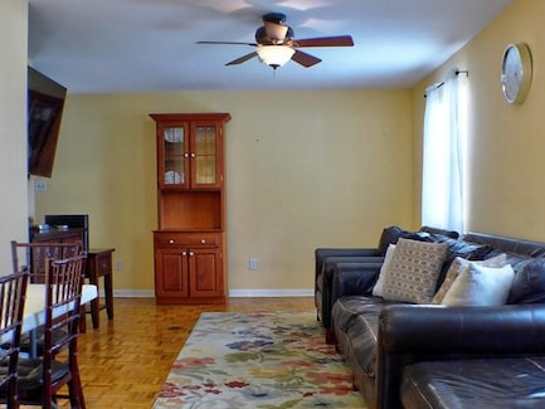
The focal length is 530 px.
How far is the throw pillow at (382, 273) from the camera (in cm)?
353.3
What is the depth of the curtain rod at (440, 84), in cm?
460.2
